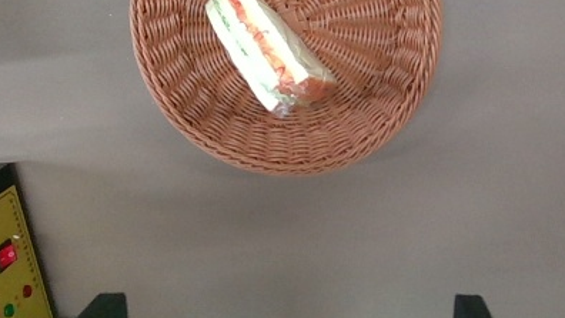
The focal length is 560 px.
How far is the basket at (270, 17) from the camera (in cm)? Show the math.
Actual span ~ 28.7 cm
Opposite edges: (131, 17), (440, 17)
Span in pixels = 440 - 131 = 309 px
Distance = focal length * actual span / span in pixels = 560 * 28.7 / 309 = 52.0 cm
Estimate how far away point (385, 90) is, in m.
0.56
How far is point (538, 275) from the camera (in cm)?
65.3
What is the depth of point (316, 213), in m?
0.63
